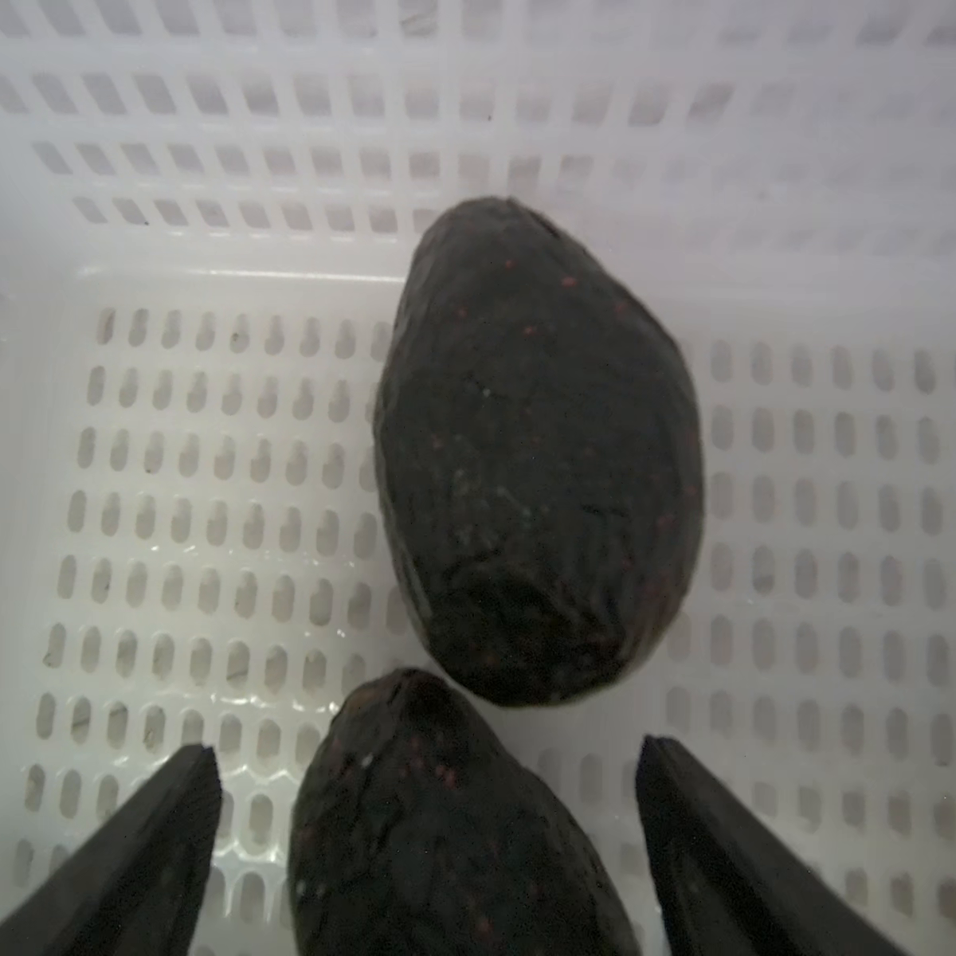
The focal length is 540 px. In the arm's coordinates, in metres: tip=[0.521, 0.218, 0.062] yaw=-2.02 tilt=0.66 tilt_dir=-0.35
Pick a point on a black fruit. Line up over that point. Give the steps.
Black fruit: at (435, 845)
Going straight down, the gripper lands at: (415, 768)
Gap right in the picture ≈ 0.004 m
Gap up in the picture ≈ -0.006 m
Picture right, in the arm's axes = (cos(yaw), sin(yaw)) = (cos(-2.02), sin(-2.02)) = (-0.434, -0.901)
Picture up, in the arm's axes = (-sin(yaw), cos(yaw)) = (0.901, -0.434)
Move = gap right × picture right + gap up × picture up = 0.004 × (-0.434, -0.901) + (-0.006) × (0.901, -0.434) = (-0.007, -0.001) m
Target = tip + move = (0.521, 0.218) + (-0.007, -0.001) = (0.514, 0.217) m
Distance to move = √((-0.007)² + (-0.001)²) = 0.007 m
Lined up before the move (within 0.02 m)? 0.007 < 0.02, so yes
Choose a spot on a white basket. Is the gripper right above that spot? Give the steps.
White basket: at (204, 496)
Going straight down, the gripper lands at: (415, 768)
Gap right in the picture ≈ -0.058 m
Gap up in the picture ≈ 0.051 m
Picture right, in the arm's axes = (cos(yaw), sin(yaw)) = (cos(-2.02), sin(-2.02)) = (-0.434, -0.901)
Picture up, in the arm's axes = (-sin(yaw), cos(yaw)) = (0.901, -0.434)
Move = gap right × picture right + gap up × picture up = -0.058 × (-0.434, -0.901) + 0.051 × (0.901, -0.434) = (0.071, 0.030) m
Target = tip + move = (0.521, 0.218) + (0.071, 0.030) = (0.592, 0.248) m
Distance to move = √(0.071² + 0.030²) = 0.077 m
Lined up (within 0.02 m)? 0.077 ≥ 0.02, so no
